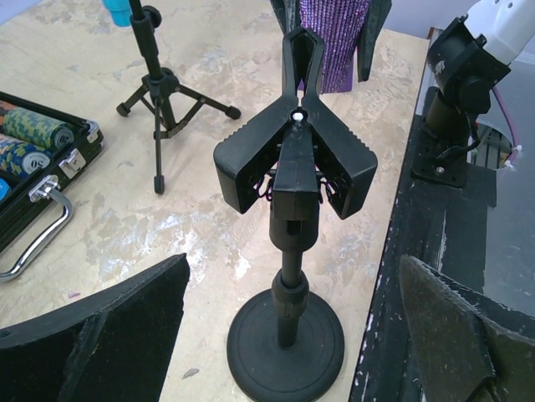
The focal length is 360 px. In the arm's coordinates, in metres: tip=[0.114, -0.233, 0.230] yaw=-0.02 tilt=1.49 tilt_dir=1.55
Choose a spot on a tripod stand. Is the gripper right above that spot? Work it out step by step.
Tripod stand: at (286, 337)
Going straight down, the gripper lands at: (293, 263)
Gap right in the image ≈ -0.003 m
Gap up in the image ≈ 0.024 m (measured in the arm's xy plane; from this camera angle, the point appears below the landing spot)
Image right, in the arm's axes = (cos(yaw), sin(yaw)) = (cos(-0.02), sin(-0.02)) = (1.000, -0.020)
Image up, in the arm's axes = (-sin(yaw), cos(yaw)) = (0.020, 1.000)
Move = gap right · image right + gap up · image up = -0.003 · (1.000, -0.020) + 0.024 · (0.020, 1.000) = (-0.003, 0.024) m
New position = tip + move = (0.114, -0.233) + (-0.003, 0.024) = (0.111, -0.209) m
Length of the move = √((-0.003)² + 0.024²) = 0.024 m
Lined up (within 0.02 m)? 0.024 ≥ 0.02, so no
